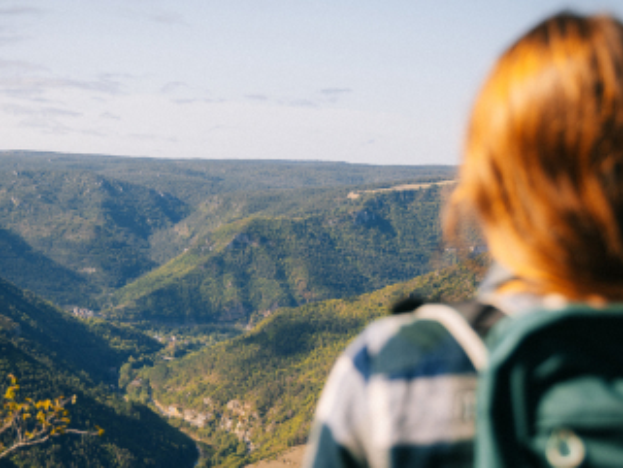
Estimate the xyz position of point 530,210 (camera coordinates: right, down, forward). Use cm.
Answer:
(73, -8, 211)

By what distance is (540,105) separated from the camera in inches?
81.8

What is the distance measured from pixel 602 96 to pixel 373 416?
1288mm

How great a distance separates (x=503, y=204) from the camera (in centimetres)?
223

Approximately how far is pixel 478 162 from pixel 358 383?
90 centimetres

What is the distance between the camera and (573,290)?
6.83ft

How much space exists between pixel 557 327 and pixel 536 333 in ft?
0.22

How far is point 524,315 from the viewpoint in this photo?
1784 millimetres

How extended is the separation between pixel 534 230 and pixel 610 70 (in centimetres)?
58

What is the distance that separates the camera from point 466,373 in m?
1.94

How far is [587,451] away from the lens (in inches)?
70.8

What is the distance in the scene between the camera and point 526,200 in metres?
2.10

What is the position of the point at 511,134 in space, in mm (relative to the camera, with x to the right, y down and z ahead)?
(665, -330, 2105)

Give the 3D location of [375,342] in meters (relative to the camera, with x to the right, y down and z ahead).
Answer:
(0.20, 0.35, 2.00)

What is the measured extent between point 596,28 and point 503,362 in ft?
4.13

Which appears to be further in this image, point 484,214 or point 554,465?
point 484,214

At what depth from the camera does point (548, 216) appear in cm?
207

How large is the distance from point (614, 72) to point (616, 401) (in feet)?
3.50

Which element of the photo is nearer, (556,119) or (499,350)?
(499,350)

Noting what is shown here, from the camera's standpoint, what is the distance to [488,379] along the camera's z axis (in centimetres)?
173
